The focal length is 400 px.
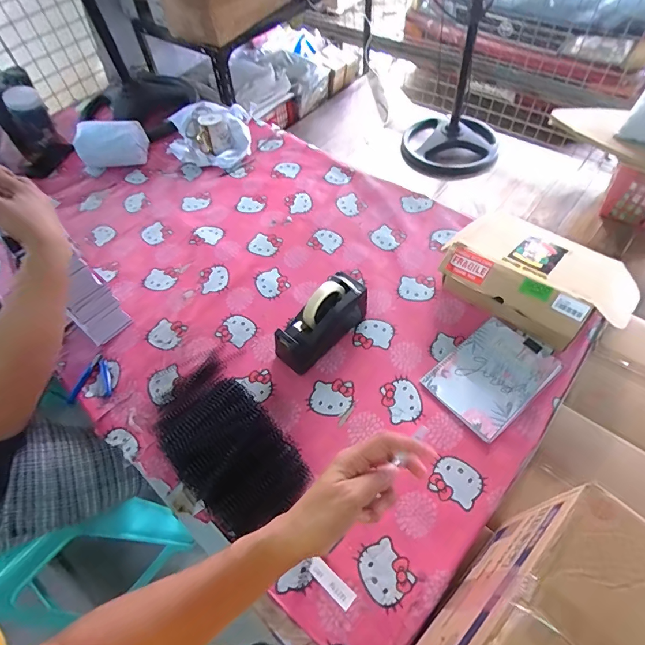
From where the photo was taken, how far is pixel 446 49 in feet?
6.163

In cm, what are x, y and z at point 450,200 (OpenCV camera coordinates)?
(56.9, -54.1, 176.8)

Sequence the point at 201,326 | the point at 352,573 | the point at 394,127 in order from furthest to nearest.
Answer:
the point at 394,127 > the point at 201,326 > the point at 352,573

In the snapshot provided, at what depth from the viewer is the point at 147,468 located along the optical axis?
727mm

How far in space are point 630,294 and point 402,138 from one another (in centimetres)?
155.9

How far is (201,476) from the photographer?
0.621m

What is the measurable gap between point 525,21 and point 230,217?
155.9 cm

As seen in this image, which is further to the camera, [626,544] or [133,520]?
[133,520]

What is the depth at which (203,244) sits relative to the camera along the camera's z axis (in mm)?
1068

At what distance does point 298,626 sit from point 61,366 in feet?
2.341

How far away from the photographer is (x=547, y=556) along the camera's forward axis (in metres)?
0.372

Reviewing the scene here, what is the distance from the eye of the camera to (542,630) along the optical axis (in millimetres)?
340

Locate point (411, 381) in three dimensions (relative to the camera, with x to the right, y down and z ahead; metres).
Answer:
(0.173, 0.115, 0.780)

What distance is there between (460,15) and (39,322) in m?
2.056

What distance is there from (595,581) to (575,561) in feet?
0.066

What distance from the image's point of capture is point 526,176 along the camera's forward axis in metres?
1.789

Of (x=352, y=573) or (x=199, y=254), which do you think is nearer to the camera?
(x=352, y=573)

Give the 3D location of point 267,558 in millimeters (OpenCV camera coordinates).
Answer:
(-45, 195, 328)

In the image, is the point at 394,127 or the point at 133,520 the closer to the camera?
the point at 133,520

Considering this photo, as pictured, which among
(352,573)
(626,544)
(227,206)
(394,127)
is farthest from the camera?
(394,127)

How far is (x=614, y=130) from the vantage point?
57.43 inches

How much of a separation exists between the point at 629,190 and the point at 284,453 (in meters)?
1.620

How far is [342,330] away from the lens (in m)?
0.800
